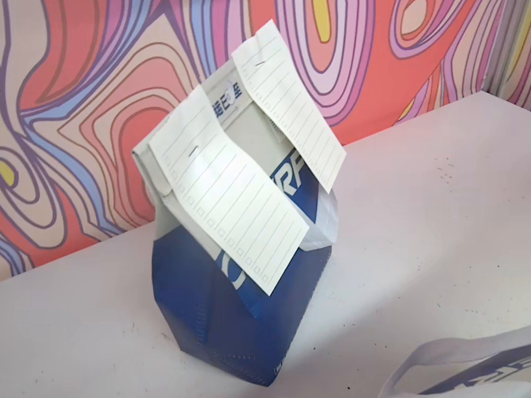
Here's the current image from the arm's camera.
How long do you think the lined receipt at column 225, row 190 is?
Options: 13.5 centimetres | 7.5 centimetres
13.5 centimetres
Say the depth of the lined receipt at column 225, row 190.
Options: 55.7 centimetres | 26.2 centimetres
26.2 centimetres
